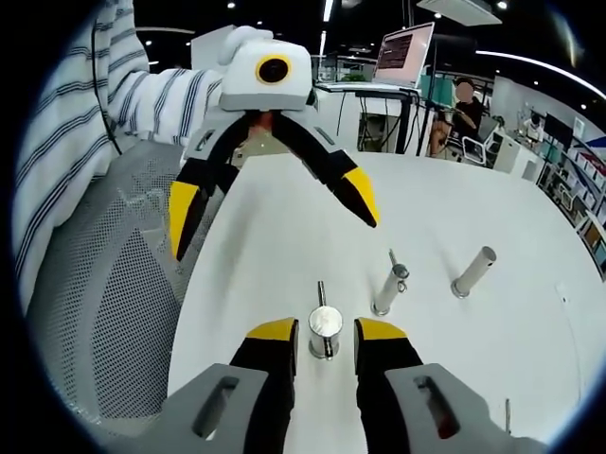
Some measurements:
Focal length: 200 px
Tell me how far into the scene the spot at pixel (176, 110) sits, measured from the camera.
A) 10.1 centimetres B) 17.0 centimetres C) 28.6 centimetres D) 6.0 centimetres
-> B
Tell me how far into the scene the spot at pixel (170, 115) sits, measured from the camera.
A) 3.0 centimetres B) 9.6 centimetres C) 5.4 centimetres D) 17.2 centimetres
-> D
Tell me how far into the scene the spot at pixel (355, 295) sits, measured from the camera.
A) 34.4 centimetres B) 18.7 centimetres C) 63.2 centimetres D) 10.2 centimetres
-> B
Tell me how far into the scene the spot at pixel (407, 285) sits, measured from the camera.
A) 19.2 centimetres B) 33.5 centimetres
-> A
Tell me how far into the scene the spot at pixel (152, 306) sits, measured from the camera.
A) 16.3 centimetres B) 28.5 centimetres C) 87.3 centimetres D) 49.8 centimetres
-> A
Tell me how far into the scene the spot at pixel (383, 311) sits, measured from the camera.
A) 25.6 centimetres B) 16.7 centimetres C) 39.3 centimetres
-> B
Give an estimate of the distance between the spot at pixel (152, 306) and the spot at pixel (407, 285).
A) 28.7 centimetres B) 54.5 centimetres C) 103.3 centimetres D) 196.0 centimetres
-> A
